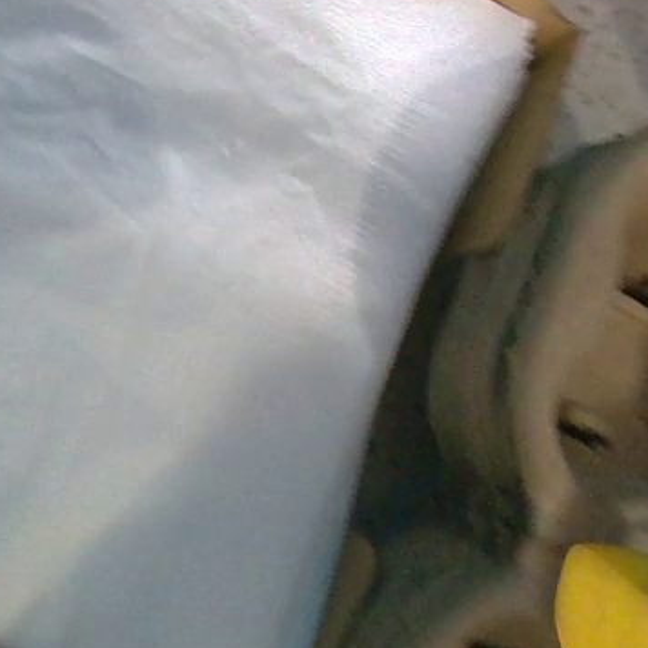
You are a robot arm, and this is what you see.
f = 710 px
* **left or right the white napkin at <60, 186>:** left
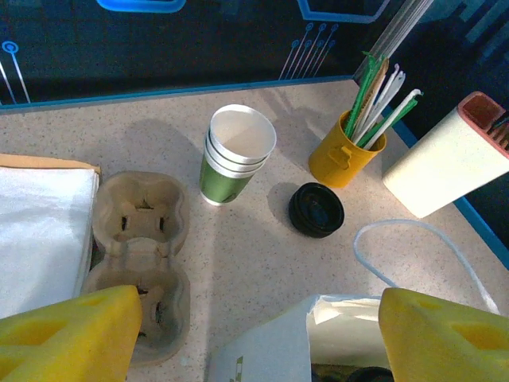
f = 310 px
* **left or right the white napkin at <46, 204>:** left
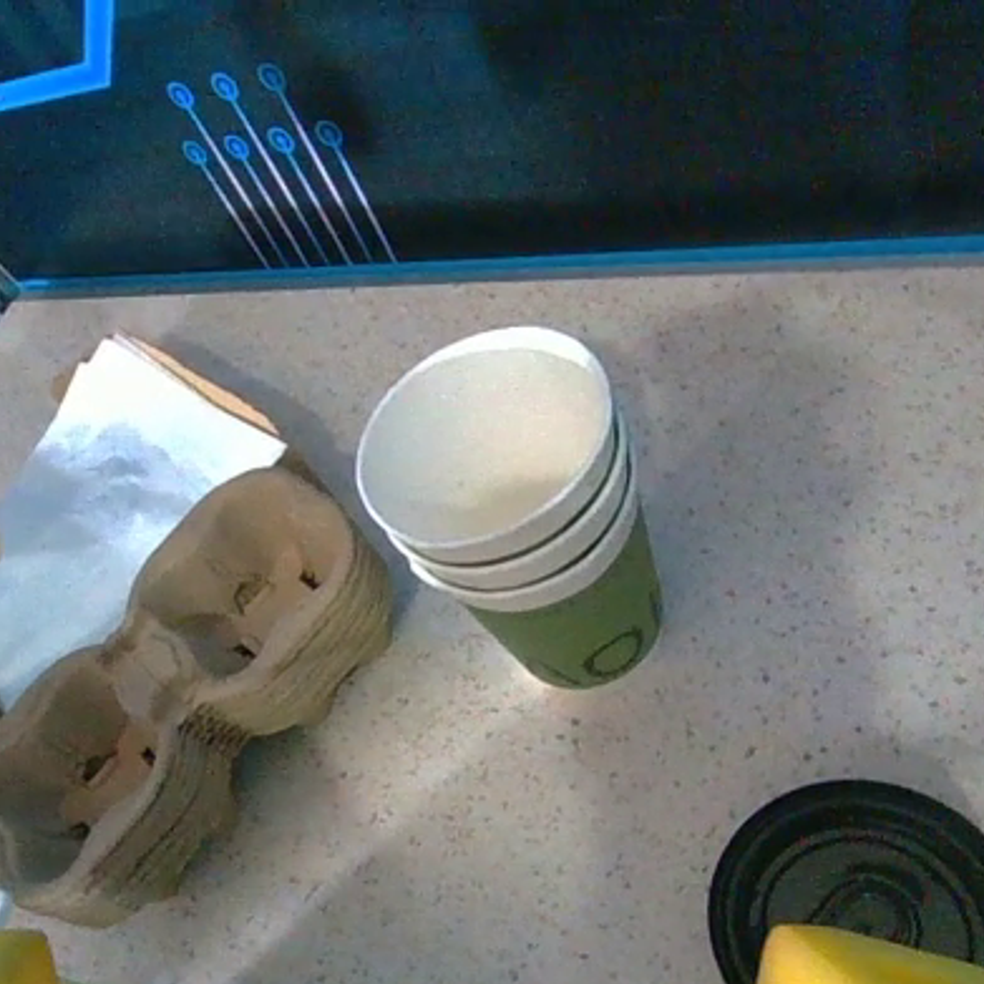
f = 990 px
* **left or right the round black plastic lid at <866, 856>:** right
